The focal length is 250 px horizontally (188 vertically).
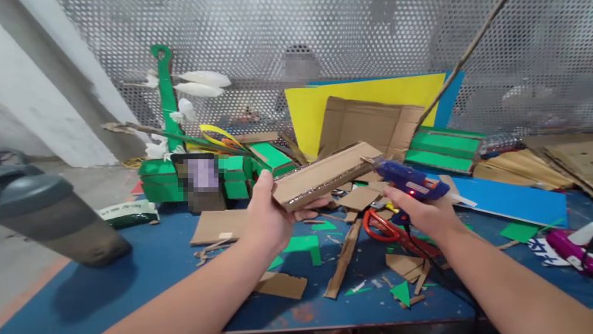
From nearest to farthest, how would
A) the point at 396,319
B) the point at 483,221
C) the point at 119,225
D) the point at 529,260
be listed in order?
1. the point at 396,319
2. the point at 529,260
3. the point at 483,221
4. the point at 119,225

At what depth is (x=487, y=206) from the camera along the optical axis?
445 mm

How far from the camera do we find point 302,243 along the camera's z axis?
0.41 meters

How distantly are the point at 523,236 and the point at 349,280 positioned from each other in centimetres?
34.7

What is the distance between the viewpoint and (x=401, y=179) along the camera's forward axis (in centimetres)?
30.1

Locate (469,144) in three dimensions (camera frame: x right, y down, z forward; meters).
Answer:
(0.403, -0.070, 0.547)

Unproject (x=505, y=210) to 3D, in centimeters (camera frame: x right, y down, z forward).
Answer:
(42.0, 11.1, 42.9)

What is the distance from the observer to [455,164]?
562mm

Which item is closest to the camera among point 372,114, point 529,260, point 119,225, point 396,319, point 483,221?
point 396,319

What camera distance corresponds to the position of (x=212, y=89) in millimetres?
594

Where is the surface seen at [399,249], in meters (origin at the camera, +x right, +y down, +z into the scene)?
(0.177, 0.189, 0.377)

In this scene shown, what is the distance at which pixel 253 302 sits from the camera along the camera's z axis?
1.017 feet

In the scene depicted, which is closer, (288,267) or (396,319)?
(396,319)

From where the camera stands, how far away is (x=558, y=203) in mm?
436

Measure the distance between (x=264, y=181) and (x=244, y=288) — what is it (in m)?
0.17

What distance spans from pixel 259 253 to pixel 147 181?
0.36 m

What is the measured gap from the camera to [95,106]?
2.35 m

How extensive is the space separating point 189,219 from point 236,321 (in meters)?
0.30

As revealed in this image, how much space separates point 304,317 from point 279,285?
0.07 meters

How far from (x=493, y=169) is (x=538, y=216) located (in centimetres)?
22.7

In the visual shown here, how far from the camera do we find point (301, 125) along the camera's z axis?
0.68 meters

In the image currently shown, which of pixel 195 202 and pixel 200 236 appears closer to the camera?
pixel 200 236

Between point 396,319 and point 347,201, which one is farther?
point 347,201
